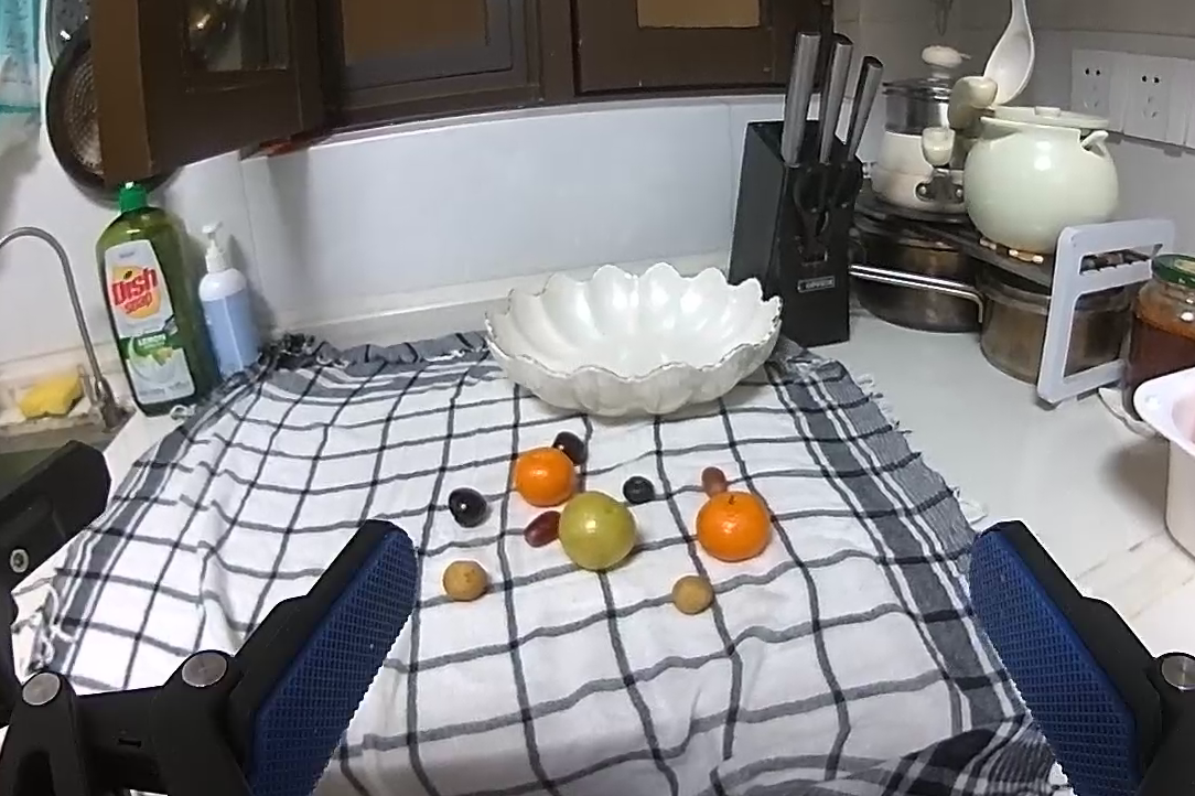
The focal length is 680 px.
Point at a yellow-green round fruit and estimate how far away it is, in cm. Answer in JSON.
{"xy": [596, 529], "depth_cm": 39.4}
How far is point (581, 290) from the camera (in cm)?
75.6
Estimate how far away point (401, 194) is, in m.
0.72
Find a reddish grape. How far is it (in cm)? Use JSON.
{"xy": [541, 529], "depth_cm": 43.1}
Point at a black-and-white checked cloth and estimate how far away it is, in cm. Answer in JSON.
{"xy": [574, 689], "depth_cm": 31.5}
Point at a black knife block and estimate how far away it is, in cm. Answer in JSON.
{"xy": [800, 232], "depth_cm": 68.4}
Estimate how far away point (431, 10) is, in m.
0.79
